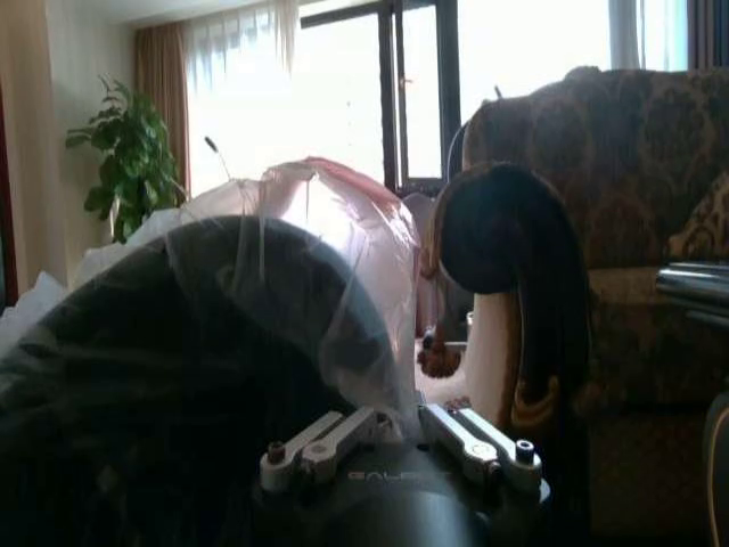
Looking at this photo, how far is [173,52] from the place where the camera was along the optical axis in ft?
11.702

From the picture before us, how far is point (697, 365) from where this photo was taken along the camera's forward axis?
68.9cm

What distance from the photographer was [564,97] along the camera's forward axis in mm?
1281

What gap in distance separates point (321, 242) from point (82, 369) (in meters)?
0.130

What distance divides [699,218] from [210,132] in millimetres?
3711

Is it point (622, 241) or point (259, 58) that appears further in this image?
point (259, 58)

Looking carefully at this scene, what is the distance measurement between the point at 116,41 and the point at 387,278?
426.7cm

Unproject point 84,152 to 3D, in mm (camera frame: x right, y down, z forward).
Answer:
(-2327, -801, 3046)

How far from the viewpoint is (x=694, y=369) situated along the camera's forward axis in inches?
27.29

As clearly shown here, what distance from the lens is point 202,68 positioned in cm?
362.0

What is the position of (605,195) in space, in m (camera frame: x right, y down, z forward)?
(0.772, -0.209, 1.192)

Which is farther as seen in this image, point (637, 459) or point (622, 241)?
point (622, 241)

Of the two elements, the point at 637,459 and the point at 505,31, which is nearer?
the point at 637,459

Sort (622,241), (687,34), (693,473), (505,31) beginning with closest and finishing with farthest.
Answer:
(693,473), (622,241), (687,34), (505,31)

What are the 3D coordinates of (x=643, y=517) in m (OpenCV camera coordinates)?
(0.575, 0.369, 0.766)

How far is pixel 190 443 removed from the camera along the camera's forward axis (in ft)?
0.666

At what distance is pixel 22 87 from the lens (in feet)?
9.327

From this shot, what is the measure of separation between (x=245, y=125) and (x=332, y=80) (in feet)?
2.941

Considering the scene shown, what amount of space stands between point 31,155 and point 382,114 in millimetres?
2857

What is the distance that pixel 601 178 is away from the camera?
1.200 meters

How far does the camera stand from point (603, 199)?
1.192 m

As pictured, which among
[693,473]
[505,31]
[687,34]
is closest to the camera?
[693,473]

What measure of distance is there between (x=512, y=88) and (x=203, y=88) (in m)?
2.889
